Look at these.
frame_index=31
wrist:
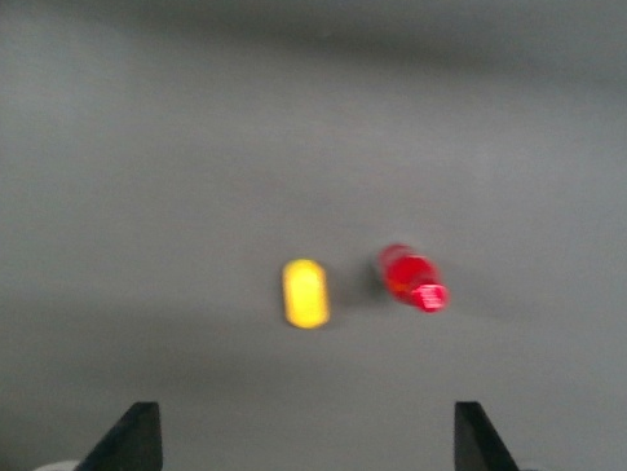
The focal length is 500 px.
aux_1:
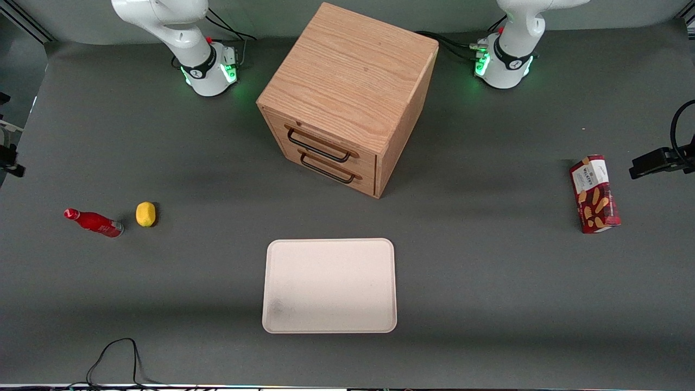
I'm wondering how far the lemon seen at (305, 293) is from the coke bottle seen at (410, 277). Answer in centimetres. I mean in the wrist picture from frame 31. 14.1 cm
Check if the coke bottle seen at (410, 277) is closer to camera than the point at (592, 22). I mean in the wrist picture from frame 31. yes
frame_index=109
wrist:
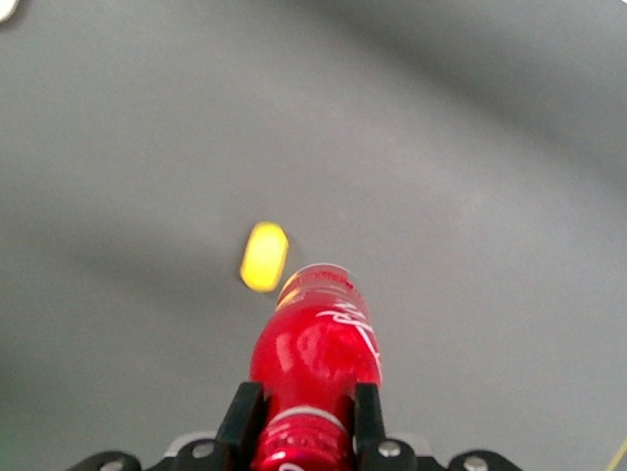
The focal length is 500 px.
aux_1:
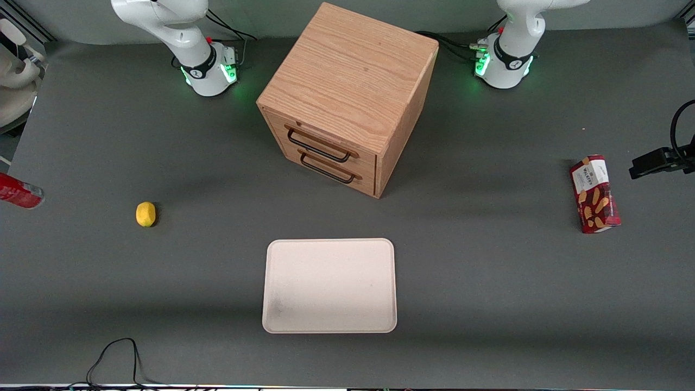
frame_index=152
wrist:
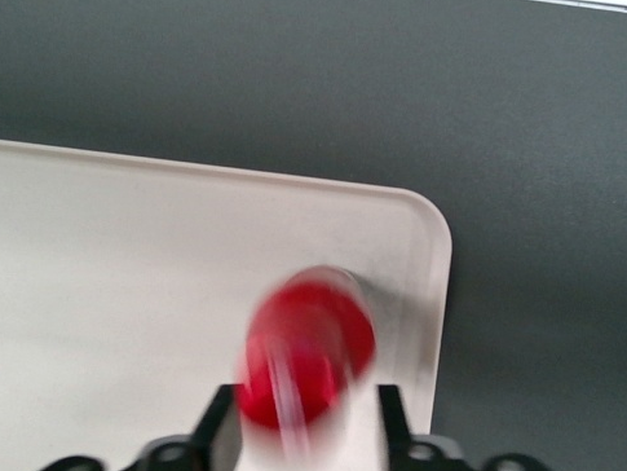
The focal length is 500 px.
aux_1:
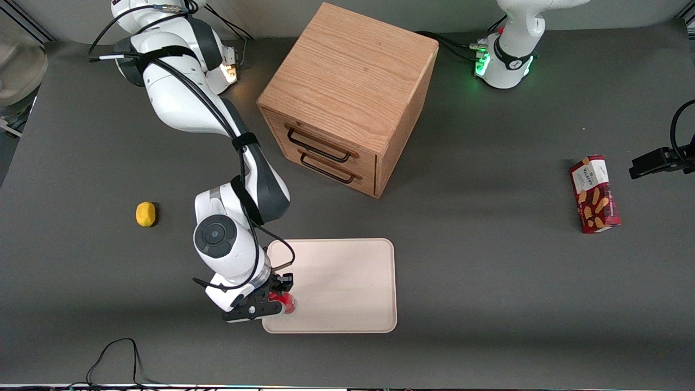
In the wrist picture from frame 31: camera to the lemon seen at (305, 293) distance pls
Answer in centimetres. 55.4 cm
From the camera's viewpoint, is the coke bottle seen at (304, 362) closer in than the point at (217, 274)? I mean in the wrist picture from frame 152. yes
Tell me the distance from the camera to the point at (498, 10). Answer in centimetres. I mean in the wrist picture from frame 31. 57.0 cm
